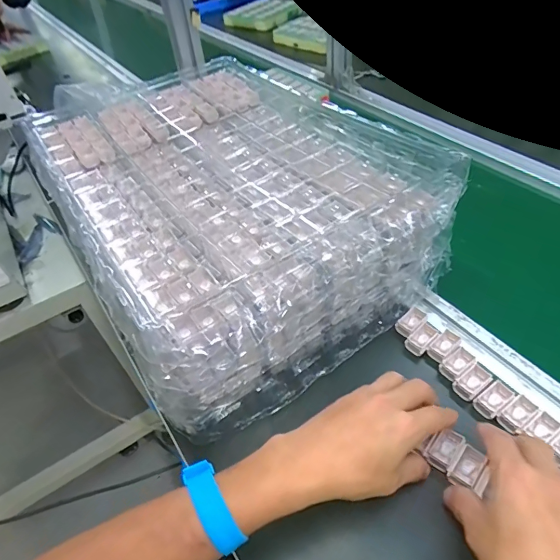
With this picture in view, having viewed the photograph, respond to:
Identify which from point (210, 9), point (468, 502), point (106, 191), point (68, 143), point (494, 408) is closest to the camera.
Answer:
point (468, 502)

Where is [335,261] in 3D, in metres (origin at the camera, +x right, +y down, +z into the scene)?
(0.053, -0.018, 0.396)

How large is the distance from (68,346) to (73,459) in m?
0.484

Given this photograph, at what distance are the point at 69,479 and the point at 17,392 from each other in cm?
52.4

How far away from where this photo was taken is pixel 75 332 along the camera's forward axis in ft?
4.565

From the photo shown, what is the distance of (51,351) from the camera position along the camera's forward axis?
4.528ft

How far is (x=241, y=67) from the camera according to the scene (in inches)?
26.83

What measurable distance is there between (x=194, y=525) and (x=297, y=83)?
881 mm

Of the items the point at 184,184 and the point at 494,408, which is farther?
the point at 184,184

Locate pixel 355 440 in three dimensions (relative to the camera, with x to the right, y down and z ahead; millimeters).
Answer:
(56, 119, 305)

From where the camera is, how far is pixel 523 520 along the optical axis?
25.3 cm

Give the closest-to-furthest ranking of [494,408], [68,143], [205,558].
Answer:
[205,558] → [494,408] → [68,143]

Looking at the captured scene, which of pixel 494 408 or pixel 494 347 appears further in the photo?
pixel 494 347

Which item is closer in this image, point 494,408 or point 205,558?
point 205,558

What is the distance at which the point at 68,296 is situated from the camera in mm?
691

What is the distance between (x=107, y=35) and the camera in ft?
7.913

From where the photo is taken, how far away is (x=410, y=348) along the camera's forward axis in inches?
17.60

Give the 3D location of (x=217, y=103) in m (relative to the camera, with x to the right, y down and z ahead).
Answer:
(-0.093, -0.262, 0.611)

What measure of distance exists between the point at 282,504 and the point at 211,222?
0.279 m

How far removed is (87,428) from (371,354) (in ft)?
3.256

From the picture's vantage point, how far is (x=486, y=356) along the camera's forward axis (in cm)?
43.1

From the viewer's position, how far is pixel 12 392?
1.362 meters

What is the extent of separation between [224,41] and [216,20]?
53.7cm
